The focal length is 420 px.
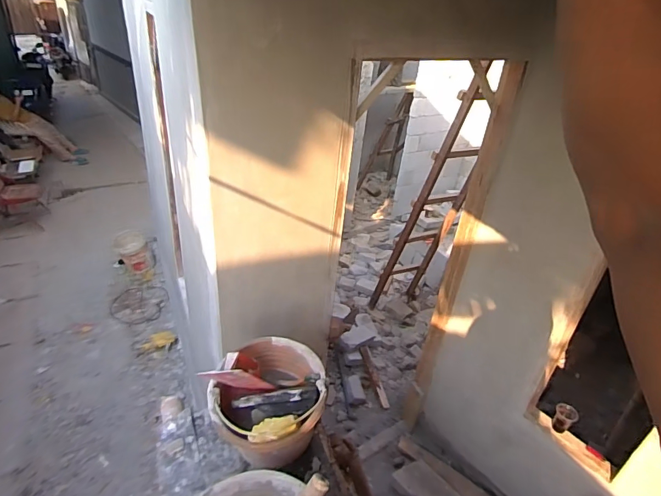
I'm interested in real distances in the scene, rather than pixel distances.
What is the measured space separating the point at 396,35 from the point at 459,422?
6.374 feet

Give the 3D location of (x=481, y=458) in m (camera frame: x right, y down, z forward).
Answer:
(0.784, 1.094, 2.177)

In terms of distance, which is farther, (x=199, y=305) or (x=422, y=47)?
(x=199, y=305)

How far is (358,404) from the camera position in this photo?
268.9cm

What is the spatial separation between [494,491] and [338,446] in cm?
152.6

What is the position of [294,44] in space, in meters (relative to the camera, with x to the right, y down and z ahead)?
(-0.086, -0.481, 0.993)

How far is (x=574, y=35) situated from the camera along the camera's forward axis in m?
0.248

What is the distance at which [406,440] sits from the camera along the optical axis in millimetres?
2397

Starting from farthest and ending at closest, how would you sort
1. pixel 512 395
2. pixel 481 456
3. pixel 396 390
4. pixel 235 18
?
pixel 396 390 > pixel 481 456 > pixel 512 395 > pixel 235 18

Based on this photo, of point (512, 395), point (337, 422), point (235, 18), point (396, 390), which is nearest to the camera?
point (235, 18)

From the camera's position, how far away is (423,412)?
7.770 ft

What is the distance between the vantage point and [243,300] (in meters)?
1.221

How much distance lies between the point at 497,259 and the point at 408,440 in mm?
1228

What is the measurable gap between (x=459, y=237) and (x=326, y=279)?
831 millimetres

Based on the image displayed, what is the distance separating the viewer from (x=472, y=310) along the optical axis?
79.00 inches

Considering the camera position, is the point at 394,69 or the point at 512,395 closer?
the point at 394,69

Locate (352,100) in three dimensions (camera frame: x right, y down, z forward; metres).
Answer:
(0.059, -0.397, 1.132)

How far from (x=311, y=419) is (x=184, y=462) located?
13.99 inches

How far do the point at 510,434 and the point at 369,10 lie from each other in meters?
1.949

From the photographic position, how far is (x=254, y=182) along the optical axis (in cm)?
108.5

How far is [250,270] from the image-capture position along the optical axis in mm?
1195

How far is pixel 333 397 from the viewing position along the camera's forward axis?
2.573 m

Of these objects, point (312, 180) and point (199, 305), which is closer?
point (312, 180)
